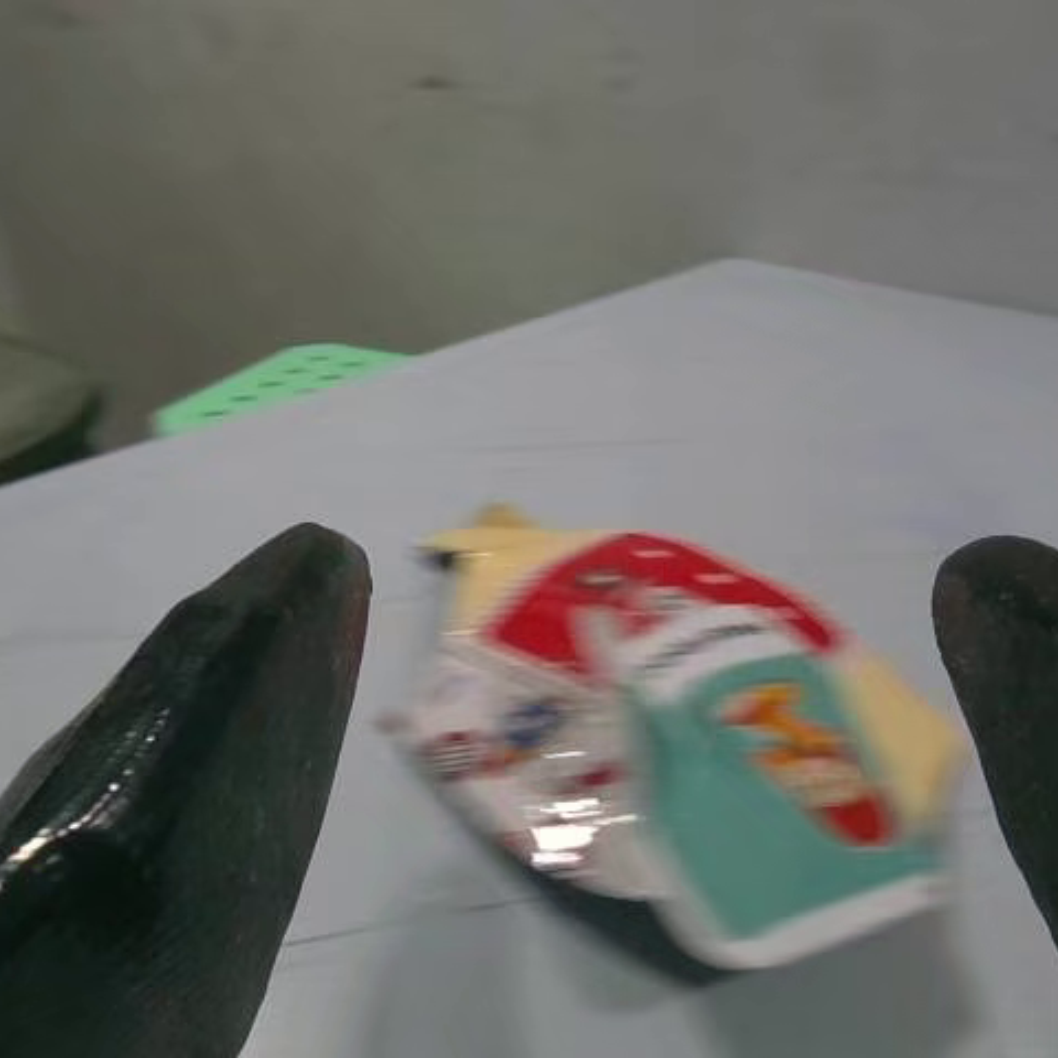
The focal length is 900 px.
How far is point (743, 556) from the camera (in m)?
0.313
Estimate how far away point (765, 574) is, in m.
0.305
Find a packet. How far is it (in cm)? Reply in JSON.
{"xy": [671, 737], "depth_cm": 19.0}
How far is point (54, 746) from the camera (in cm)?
6.3
